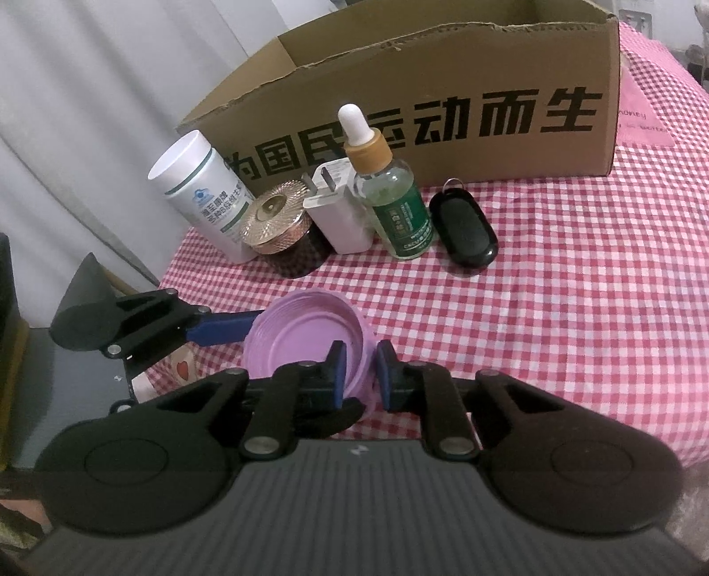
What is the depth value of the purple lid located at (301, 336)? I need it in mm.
168 millimetres or so.
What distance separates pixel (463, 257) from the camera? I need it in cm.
It's roughly 17.2 centimetres from the lens.
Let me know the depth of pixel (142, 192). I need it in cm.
The camera is 100.1 centimetres from pixel (142, 192).
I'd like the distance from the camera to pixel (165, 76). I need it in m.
0.939 metres, roughly.
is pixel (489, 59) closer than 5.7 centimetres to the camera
No
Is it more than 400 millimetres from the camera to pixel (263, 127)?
No
